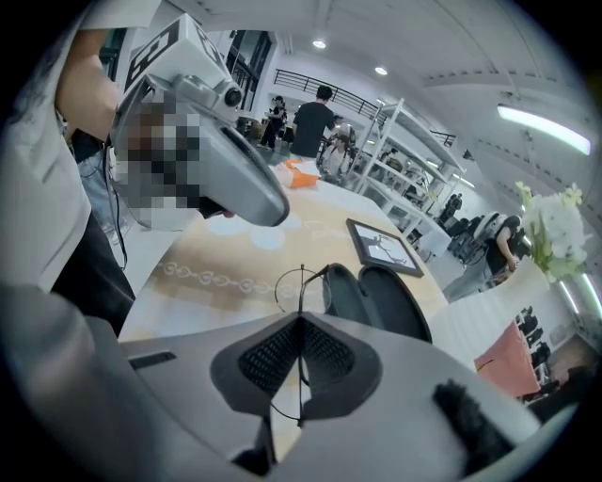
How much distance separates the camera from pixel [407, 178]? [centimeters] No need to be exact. 195cm
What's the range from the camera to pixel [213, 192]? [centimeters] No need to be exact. 8cm
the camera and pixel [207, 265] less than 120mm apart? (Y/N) N
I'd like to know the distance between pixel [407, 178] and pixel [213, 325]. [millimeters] 2851mm
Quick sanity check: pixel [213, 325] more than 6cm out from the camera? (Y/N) Y
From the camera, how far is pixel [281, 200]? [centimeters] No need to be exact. 9cm
